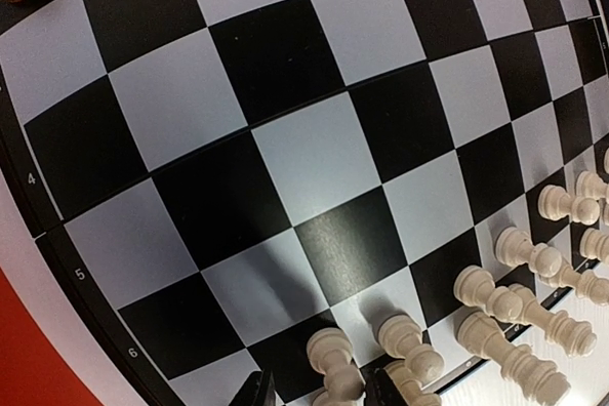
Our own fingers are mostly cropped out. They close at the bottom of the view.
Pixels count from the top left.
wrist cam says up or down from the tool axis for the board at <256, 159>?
Up
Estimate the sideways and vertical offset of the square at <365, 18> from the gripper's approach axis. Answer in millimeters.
15 millimetres to the right, 99 millimetres up
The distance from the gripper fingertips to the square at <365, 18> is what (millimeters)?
Approx. 113 millimetres
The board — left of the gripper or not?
Yes
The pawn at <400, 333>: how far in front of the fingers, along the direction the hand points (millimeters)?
Approx. 24 millimetres
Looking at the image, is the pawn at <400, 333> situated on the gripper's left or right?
Right
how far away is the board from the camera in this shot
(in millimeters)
Approx. 99 millimetres
